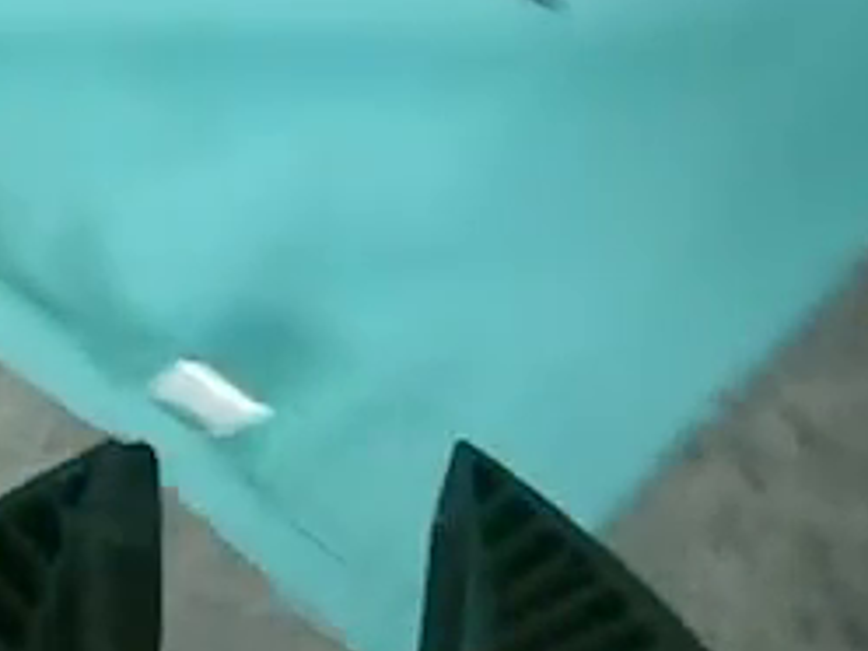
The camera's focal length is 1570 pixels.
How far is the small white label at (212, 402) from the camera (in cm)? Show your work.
Actual size: about 1.6 cm
Edge pixels: (164, 370), (249, 426)
Apparent size = sqrt((249 - 164)^2 + (426 - 370)^2) = 102 px
Distance = focal length * actual size / apparent size = 1570 * 1.6 / 102 = 24.6 cm
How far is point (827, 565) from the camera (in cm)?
26.8
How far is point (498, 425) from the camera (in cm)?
25.7
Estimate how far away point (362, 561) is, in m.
0.259
